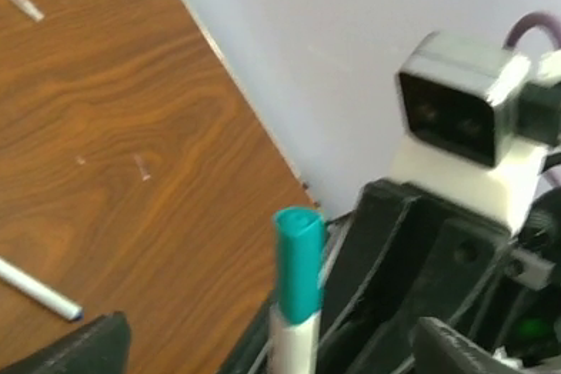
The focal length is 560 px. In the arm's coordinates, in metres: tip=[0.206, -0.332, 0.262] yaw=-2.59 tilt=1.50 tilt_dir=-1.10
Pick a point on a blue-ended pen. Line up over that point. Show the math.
Blue-ended pen: pixel (294, 311)
Where the gripper would land: (268, 329)
Offset right in the image ~ 0.003 m
Offset up in the image ~ 0.004 m
Image right, in the arm's axes = (cos(yaw), sin(yaw)) = (cos(-2.59), sin(-2.59)) = (-0.852, -0.524)
Image up, in the arm's axes = (-sin(yaw), cos(yaw)) = (0.524, -0.852)
Move = offset right * image right + offset up * image up = 0.003 * (-0.852, -0.524) + 0.004 * (0.524, -0.852) = (0.000, -0.005) m
Goal = tip + move = (0.206, -0.332) + (0.000, -0.005) = (0.206, -0.337) m
Length of the move = sqrt(0.000**2 + (-0.005)**2) = 0.005 m
Already lined up (within 0.02 m)? 0.005 < 0.02, so yes
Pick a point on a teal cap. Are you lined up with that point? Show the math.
Teal cap: pixel (300, 226)
Where the gripper would land: (268, 329)
Offset right in the image ~ -0.014 m (measured in the arm's xy plane; from this camera angle, the point appears right of the landing spot)
Offset up in the image ~ 0.016 m
Image right, in the arm's axes = (cos(yaw), sin(yaw)) = (cos(-2.59), sin(-2.59)) = (-0.852, -0.524)
Image up, in the arm's axes = (-sin(yaw), cos(yaw)) = (0.524, -0.852)
Move = offset right * image right + offset up * image up = -0.014 * (-0.852, -0.524) + 0.016 * (0.524, -0.852) = (0.020, -0.006) m
Goal = tip + move = (0.206, -0.332) + (0.020, -0.006) = (0.226, -0.338) m
Length of the move = sqrt(0.020**2 + (-0.006)**2) = 0.021 m
Lined up (within 0.02 m)? 0.021 >= 0.02, so no
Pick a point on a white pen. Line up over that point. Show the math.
White pen: pixel (34, 289)
Where the gripper would land: (268, 329)
Offset right in the image ~ 0.028 m (measured in the arm's xy plane; from this camera angle, the point appears left of the landing spot)
Offset up in the image ~ 0.120 m
Image right, in the arm's axes = (cos(yaw), sin(yaw)) = (cos(-2.59), sin(-2.59)) = (-0.852, -0.524)
Image up, in the arm's axes = (-sin(yaw), cos(yaw)) = (0.524, -0.852)
Move = offset right * image right + offset up * image up = 0.028 * (-0.852, -0.524) + 0.120 * (0.524, -0.852) = (0.039, -0.117) m
Goal = tip + move = (0.206, -0.332) + (0.039, -0.117) = (0.245, -0.449) m
Length of the move = sqrt(0.039**2 + (-0.117)**2) = 0.123 m
Already lined up (within 0.02 m)? 0.123 >= 0.02, so no
